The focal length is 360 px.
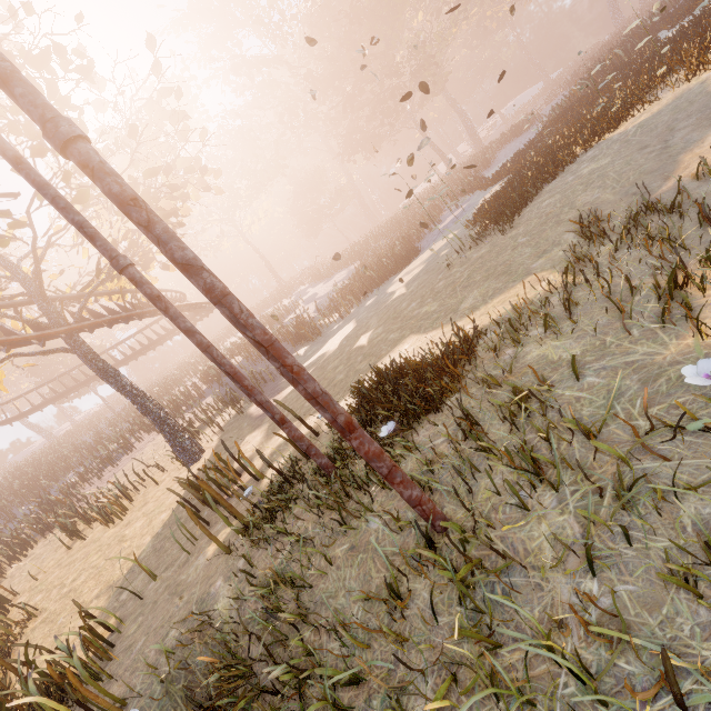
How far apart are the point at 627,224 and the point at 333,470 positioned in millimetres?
5531

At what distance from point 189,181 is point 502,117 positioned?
7684 cm

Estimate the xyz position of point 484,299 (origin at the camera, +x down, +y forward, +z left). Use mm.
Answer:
(-1063, 6734, -2452)

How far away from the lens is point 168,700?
4.13 metres

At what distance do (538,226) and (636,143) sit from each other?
2.57 metres

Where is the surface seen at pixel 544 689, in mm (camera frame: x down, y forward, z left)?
(1660, 1768, -942)

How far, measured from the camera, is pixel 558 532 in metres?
2.30

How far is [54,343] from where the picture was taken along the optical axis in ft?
129

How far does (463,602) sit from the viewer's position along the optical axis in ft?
7.52

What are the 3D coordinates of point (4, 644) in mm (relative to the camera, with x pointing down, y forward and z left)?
(7854, 9648, 9513)

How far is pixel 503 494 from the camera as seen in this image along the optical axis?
280 cm

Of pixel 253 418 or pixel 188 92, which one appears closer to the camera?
pixel 253 418

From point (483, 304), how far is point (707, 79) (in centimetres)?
690

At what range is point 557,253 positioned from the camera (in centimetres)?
629

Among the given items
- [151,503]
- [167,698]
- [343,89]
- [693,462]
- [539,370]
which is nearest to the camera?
[693,462]

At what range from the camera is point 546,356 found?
3895 mm

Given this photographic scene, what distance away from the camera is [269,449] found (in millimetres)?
9430

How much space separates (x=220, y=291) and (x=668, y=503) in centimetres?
299

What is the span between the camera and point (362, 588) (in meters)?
3.04

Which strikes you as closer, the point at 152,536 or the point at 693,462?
the point at 693,462

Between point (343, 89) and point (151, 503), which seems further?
point (343, 89)

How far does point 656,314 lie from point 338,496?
3.88m

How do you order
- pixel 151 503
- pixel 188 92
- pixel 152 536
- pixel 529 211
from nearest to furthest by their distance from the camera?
pixel 529 211
pixel 152 536
pixel 151 503
pixel 188 92
